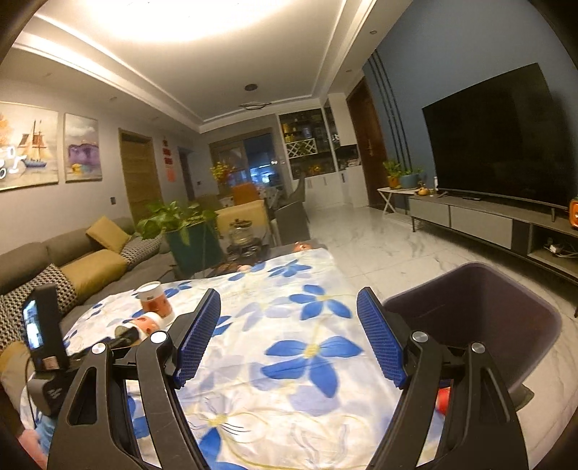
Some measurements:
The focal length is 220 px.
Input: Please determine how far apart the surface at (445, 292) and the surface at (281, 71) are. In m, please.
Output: 3.870
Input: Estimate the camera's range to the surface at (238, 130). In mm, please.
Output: 4743
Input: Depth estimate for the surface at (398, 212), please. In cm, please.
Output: 305.9
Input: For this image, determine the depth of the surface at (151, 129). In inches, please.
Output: 119.4
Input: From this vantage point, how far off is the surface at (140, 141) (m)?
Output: 2.767
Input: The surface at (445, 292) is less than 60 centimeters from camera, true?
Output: yes
